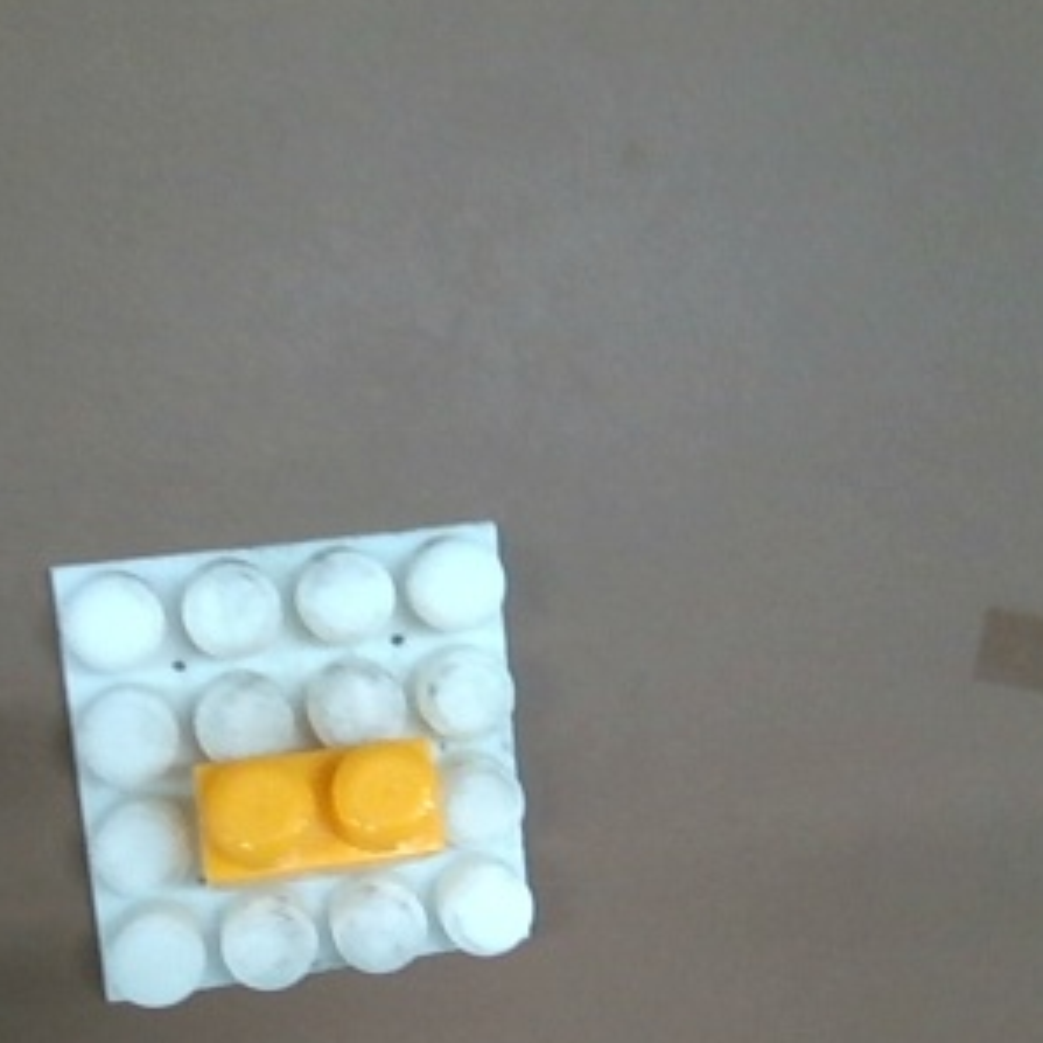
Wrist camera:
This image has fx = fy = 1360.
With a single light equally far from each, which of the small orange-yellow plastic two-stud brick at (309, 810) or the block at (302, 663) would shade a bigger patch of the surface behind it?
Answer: the block
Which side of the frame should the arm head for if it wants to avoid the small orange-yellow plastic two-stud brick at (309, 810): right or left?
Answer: right
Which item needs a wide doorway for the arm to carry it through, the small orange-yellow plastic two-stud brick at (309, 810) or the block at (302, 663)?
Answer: the block
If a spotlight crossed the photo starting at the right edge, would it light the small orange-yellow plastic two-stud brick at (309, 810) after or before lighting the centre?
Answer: after
